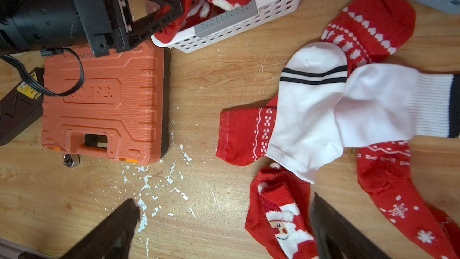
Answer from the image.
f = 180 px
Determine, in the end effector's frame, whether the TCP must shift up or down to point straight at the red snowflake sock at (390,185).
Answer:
Down.
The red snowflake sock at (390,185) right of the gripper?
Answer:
Yes.
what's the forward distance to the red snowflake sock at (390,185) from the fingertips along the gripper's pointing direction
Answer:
7.7 centimeters.
